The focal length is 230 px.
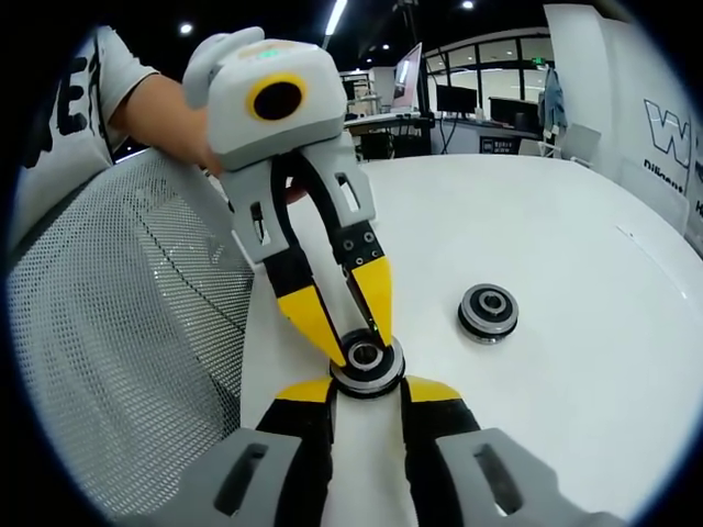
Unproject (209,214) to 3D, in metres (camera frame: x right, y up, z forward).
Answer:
(-0.186, 0.066, 0.233)

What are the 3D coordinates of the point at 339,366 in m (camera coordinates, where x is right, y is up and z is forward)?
(-0.012, -0.053, 0.119)

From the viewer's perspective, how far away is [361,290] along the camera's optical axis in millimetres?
120

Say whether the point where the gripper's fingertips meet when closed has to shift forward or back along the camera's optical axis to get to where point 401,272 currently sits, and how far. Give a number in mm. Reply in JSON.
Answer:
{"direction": "forward", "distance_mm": 78}

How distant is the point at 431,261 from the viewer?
210 millimetres

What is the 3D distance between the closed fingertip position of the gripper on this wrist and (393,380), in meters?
0.017

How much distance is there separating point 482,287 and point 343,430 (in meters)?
0.132

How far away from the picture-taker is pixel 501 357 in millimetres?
125

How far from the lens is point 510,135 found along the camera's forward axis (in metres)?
1.555

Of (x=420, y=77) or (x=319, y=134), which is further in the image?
(x=420, y=77)

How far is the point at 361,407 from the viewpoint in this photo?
0.116m

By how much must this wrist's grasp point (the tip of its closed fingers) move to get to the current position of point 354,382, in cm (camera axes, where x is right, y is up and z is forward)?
(-0.8, 0.1, -1.2)

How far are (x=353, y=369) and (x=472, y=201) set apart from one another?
0.968ft

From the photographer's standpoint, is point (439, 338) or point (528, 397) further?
point (439, 338)

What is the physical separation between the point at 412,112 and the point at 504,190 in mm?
395

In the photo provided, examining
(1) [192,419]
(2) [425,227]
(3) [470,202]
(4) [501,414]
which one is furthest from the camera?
(3) [470,202]

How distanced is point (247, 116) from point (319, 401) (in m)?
0.123

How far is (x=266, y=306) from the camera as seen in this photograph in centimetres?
18.9

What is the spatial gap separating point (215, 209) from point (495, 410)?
1.082ft

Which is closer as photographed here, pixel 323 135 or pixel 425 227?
pixel 323 135

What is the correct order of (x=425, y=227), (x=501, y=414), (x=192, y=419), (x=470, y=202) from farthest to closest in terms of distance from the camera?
(x=470, y=202)
(x=425, y=227)
(x=192, y=419)
(x=501, y=414)

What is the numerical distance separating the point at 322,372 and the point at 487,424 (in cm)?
10.6

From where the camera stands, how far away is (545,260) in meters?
0.187

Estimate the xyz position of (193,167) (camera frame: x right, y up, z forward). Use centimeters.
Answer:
(-19.7, 11.9, 20.0)

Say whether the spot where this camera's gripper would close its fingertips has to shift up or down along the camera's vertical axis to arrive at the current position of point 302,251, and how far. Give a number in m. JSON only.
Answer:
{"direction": "up", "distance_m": 0.071}

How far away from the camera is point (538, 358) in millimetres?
115

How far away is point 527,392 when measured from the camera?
3.95 inches
